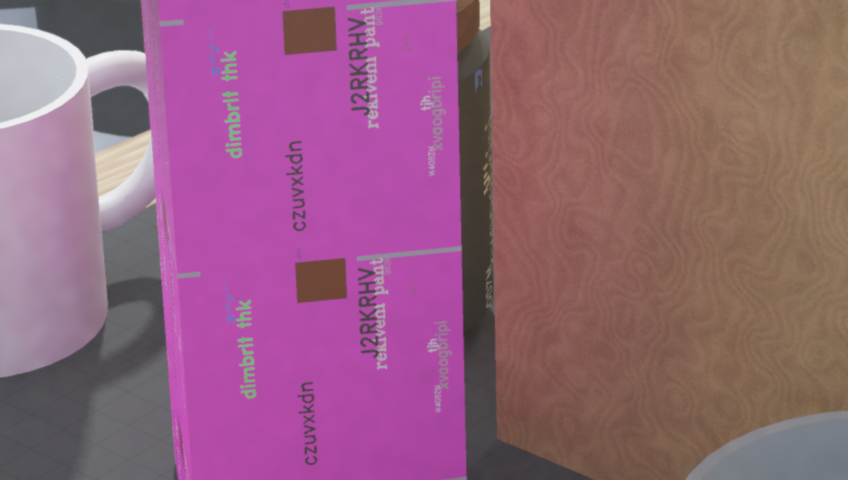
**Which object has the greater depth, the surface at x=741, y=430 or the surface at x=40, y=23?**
The surface at x=40, y=23.

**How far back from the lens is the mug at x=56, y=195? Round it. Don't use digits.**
Eighty-five centimetres.

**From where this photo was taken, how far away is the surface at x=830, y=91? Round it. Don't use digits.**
Seventy-one centimetres.

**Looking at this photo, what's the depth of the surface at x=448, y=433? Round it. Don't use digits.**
Seventy-five centimetres.

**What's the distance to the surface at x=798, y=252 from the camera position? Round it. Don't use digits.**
Seventy-four centimetres.

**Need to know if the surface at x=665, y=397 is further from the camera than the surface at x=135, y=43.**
No.

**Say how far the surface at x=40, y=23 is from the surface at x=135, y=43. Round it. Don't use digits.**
Ten centimetres.

